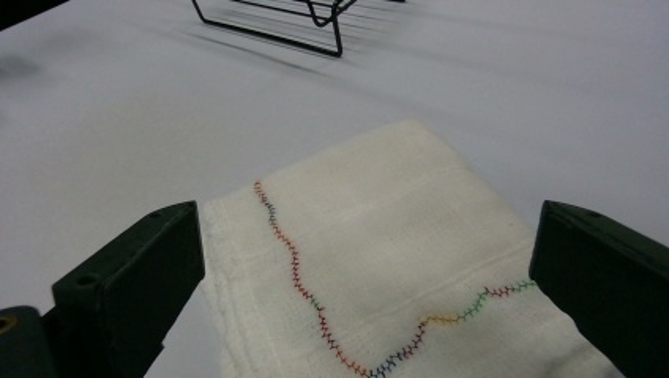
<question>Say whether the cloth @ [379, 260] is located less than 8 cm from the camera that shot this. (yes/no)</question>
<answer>No.</answer>
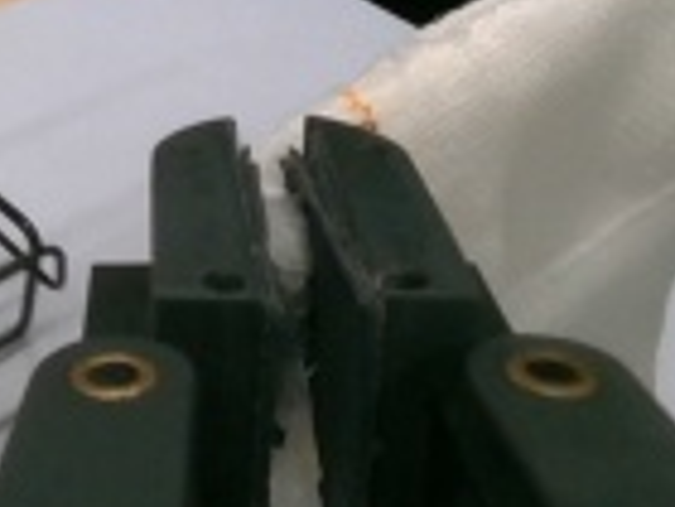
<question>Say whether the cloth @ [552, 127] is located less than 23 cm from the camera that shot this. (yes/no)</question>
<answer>Yes.</answer>
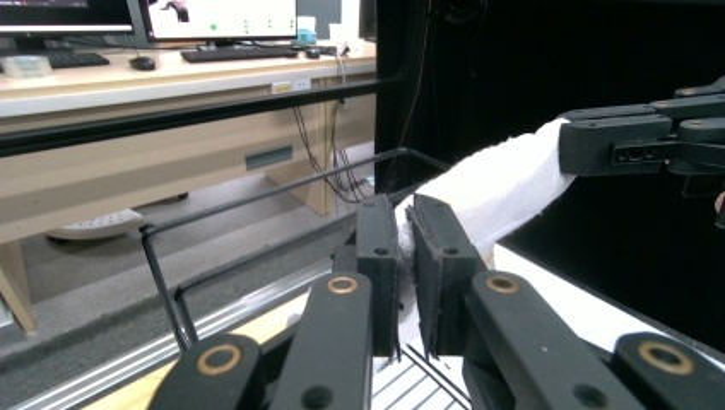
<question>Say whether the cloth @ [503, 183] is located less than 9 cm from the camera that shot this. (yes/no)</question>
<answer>No.</answer>
